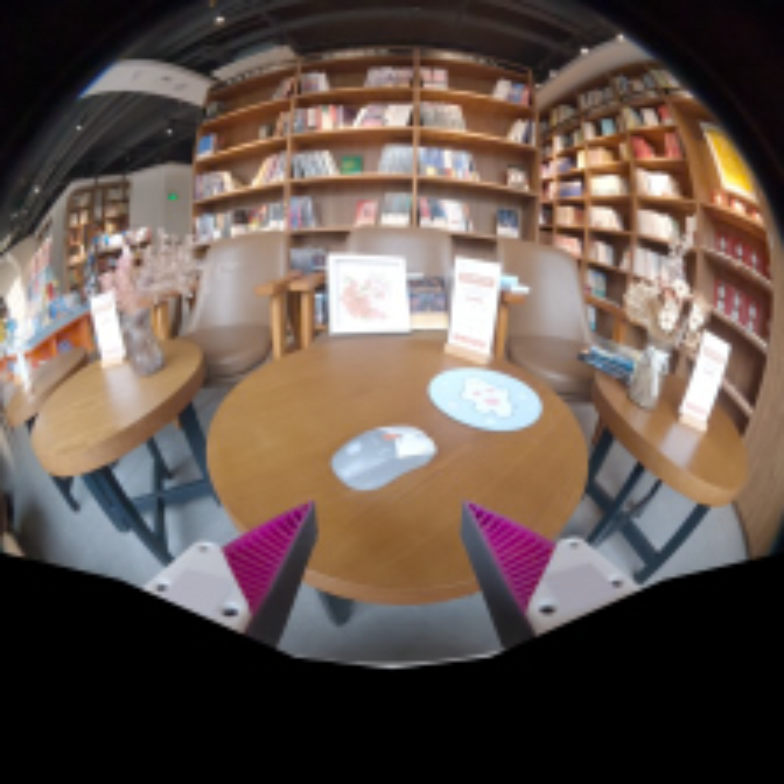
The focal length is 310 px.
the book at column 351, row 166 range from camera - 1733 millimeters.
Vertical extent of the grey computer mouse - 35 millimeters.
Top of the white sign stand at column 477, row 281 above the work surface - 199 millimeters.
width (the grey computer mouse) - 61 millimeters.
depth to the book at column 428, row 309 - 1109 millimeters.
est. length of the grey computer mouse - 109 millimeters.
